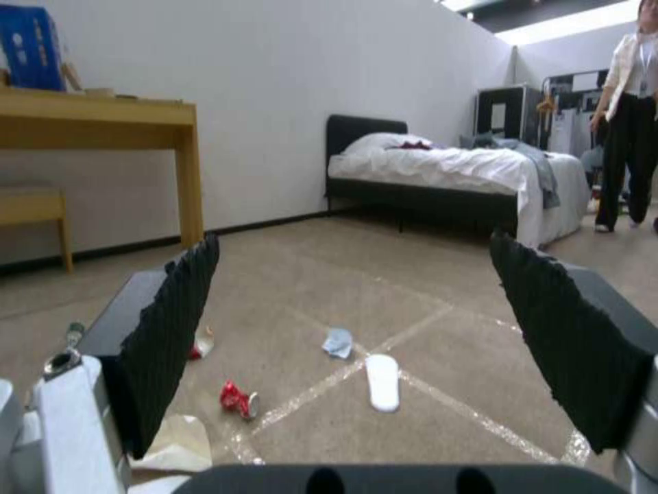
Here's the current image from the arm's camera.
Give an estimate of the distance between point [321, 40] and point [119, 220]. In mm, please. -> about 2311 mm
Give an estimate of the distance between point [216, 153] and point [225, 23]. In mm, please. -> about 808 mm
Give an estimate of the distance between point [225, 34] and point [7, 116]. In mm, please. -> about 1555 mm
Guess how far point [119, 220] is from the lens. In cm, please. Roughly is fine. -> about 241 cm
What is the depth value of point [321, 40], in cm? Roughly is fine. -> about 348 cm
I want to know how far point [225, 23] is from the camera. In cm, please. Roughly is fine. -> about 278 cm
